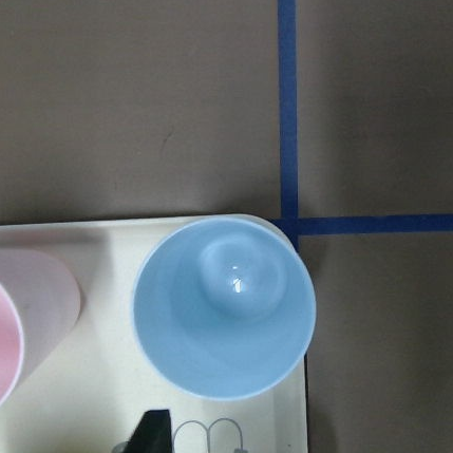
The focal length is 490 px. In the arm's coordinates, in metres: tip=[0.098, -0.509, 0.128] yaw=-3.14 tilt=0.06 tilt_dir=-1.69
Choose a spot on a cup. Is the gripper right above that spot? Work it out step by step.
Cup: pixel (225, 299)
Where the gripper would land: (309, 328)
Error right in the image ≈ -0.048 m
Error up in the image ≈ 0.019 m
Image right, in the arm's axes = (cos(yaw), sin(yaw)) = (cos(-3.14), sin(-3.14)) = (-1.000, -0.002)
Image up, in the arm's axes = (-sin(yaw), cos(yaw)) = (0.002, -1.000)
Move = error right × image right + error up × image up = -0.048 × (-1.000, -0.002) + 0.019 × (0.002, -1.000) = (0.048, -0.019) m
Goal = tip + move = (0.098, -0.509) + (0.048, -0.019) = (0.146, -0.528) m
Length of the move = √(0.048² + (-0.019)²) = 0.052 m
Lined up (within 0.02 m)? 0.052 ≥ 0.02, so no
